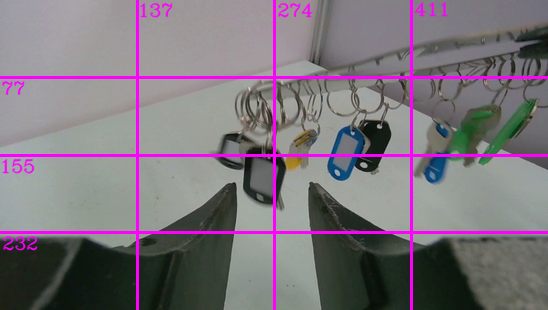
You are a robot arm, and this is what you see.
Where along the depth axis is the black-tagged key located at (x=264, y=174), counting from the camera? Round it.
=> 0.15 m
